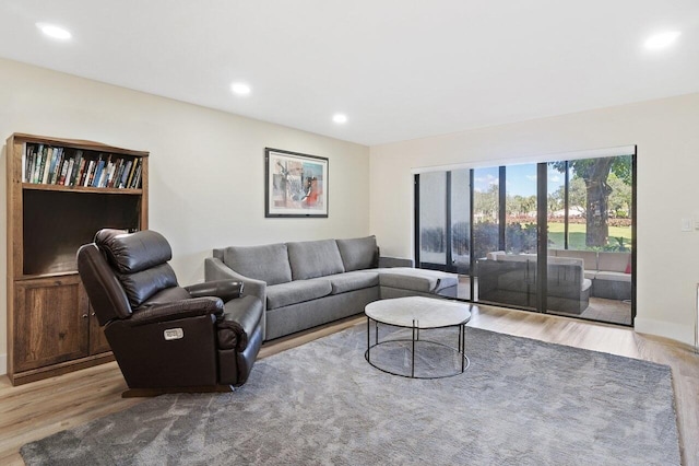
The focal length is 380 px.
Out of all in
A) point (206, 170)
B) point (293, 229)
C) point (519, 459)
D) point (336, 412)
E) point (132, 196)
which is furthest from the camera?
point (293, 229)

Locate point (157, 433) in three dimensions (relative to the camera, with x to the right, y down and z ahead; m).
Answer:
(-1.06, 1.11, 2.10)

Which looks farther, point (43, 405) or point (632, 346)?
point (632, 346)

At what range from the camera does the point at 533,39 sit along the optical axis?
8.54 feet

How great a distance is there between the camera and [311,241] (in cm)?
520

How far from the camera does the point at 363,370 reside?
2.96m

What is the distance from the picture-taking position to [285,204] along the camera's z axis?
5016mm

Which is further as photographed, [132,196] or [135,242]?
[132,196]

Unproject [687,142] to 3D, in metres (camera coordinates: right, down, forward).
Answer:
(3.34, -0.89, 3.74)

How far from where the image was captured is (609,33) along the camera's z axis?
2.50 m

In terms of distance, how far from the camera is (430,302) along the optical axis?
138 inches

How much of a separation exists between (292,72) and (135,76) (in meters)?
1.35

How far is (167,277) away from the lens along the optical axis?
3051 millimetres

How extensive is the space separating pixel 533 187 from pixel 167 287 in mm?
4309

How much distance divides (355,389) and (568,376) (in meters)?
1.62

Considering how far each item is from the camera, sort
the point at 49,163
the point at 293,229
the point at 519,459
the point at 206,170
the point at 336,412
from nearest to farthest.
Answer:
the point at 519,459 < the point at 336,412 < the point at 49,163 < the point at 206,170 < the point at 293,229

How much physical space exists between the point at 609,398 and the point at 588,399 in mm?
152

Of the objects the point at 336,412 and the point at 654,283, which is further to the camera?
the point at 654,283

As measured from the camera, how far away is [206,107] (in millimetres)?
4160

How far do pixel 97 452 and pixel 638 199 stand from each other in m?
5.06

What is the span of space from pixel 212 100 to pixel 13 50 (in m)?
1.54

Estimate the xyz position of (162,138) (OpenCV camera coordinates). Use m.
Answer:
(-1.88, -0.95, 3.79)

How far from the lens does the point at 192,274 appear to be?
4047 mm
